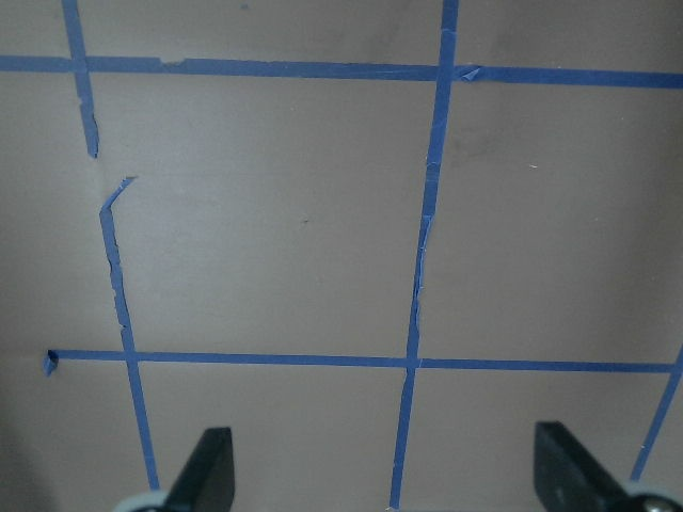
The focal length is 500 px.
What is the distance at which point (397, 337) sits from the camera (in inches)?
16.58

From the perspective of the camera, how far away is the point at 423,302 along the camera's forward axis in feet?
1.33

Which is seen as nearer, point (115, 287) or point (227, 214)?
point (227, 214)

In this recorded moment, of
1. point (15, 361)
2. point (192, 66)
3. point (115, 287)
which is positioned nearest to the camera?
point (192, 66)

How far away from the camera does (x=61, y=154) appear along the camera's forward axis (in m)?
0.35

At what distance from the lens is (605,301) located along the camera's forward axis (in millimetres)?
407

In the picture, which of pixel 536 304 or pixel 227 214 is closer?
pixel 227 214

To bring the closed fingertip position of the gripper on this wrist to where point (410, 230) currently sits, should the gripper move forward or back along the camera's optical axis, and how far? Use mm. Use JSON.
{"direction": "forward", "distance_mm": 220}

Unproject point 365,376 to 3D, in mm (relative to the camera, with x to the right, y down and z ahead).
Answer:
(20, 105, 439)

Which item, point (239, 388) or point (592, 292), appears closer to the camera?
point (592, 292)

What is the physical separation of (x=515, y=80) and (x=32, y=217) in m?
0.36

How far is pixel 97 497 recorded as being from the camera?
0.50 m

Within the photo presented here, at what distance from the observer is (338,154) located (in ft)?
1.16

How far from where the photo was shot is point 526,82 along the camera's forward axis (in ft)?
1.10

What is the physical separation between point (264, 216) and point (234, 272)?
0.06 metres

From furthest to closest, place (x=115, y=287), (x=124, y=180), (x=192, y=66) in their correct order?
1. (x=115, y=287)
2. (x=124, y=180)
3. (x=192, y=66)

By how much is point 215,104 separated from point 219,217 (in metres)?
0.08

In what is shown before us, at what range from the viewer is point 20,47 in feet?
1.06

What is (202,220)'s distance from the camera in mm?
375

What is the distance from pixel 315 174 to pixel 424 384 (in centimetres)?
21.4

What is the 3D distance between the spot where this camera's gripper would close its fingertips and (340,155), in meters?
0.23

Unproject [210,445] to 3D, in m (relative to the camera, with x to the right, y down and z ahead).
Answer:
(-0.035, 0.050, 0.132)

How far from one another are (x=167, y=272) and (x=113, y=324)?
71mm

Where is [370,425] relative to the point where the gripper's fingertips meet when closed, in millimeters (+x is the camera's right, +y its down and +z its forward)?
(14, 99, 303)

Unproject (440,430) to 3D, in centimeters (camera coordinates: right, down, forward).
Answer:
(9.2, 16.3, 46.6)

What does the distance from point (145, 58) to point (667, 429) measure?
0.55 m

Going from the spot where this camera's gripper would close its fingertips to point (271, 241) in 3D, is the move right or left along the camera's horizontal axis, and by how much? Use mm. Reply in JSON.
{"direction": "left", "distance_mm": 67}
